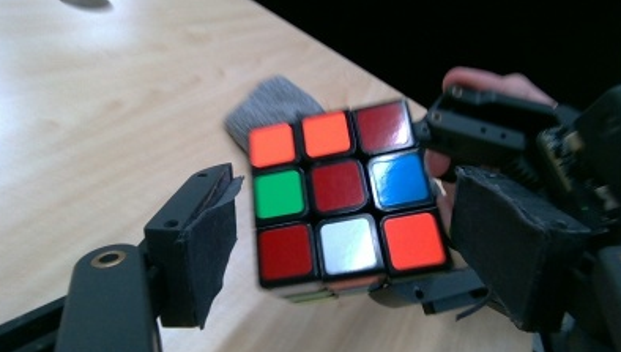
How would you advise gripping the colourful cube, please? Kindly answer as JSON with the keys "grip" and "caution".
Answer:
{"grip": "hold it firmly but gently by two opposite sides", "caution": "avoid twisting, as its layers may turn"}
How far does the surface at x=292, y=70 lie from the point of view of this shot?
Answer:
approx. 41.6 centimetres
Distance of the cube at x=339, y=199 relative to the surface at x=292, y=70?
Answer:
approx. 32.1 centimetres
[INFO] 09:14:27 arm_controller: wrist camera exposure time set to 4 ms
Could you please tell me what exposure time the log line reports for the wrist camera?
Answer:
4 ms
Am I right that the surface at x=319, y=101 is closer to the camera than the surface at x=245, y=21, or not? (Y/N)
Answer:
Y
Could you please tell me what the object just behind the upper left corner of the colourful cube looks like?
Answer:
A grey, fabric-like object
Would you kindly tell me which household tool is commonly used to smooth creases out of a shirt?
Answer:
A clothes iron
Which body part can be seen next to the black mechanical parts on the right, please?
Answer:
Fingers of a hand
Does the surface at x=101, y=242 or the cube at x=339, y=199 sit farther from the camera?
Answer:
the surface at x=101, y=242
